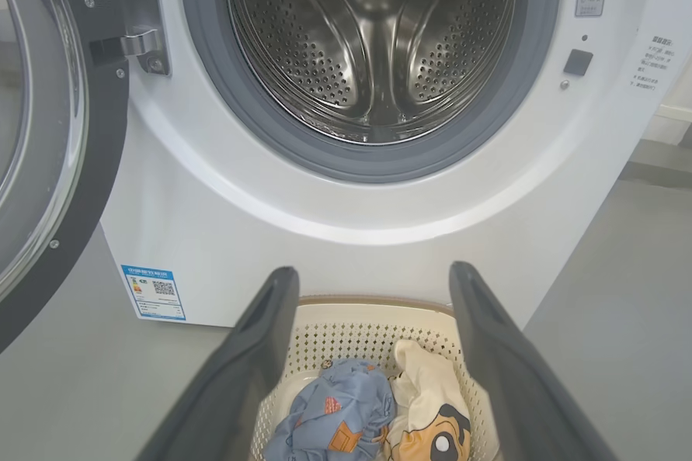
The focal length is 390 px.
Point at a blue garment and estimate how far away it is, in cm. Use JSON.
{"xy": [324, 442], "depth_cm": 41.2}
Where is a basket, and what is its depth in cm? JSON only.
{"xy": [348, 328], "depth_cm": 53.5}
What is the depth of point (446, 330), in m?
0.526
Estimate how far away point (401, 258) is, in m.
0.492
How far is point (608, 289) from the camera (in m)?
0.802
